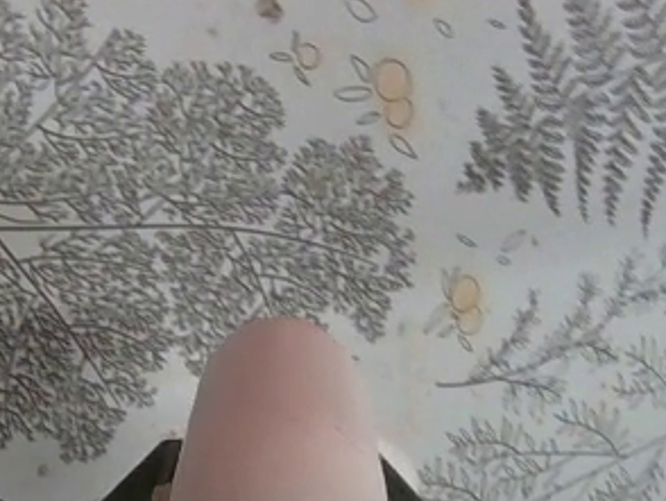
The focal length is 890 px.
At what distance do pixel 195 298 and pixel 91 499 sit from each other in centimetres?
4.8

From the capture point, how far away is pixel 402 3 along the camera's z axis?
0.708 ft

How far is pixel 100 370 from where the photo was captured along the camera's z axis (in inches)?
7.00

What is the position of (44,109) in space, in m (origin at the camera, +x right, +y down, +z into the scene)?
(-0.054, -0.026, 0.167)

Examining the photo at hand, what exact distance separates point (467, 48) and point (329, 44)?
0.04 metres

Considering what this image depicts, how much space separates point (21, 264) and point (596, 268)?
6.82 inches

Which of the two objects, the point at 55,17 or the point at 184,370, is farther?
the point at 184,370

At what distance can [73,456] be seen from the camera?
176 millimetres

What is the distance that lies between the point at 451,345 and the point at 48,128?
4.75 inches

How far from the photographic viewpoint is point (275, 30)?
19.6cm

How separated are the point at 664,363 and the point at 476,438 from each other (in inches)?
3.48

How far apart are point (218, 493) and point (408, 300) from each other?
0.14m

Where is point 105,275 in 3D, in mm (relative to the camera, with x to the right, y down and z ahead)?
(-46, 5, 177)

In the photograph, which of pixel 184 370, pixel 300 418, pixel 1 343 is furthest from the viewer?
pixel 184 370

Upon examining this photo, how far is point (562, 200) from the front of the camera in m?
0.26

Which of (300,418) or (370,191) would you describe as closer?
(300,418)

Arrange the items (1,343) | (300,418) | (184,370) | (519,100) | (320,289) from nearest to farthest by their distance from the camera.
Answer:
(300,418)
(1,343)
(184,370)
(320,289)
(519,100)

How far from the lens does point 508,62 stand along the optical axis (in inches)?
9.40

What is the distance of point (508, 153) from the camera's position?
24.3 centimetres

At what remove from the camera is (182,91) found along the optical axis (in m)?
0.18

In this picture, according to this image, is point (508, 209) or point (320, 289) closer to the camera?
point (320, 289)

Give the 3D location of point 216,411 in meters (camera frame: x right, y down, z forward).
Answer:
(-0.014, 0.019, 0.104)

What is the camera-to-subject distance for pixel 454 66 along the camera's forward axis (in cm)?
22.8
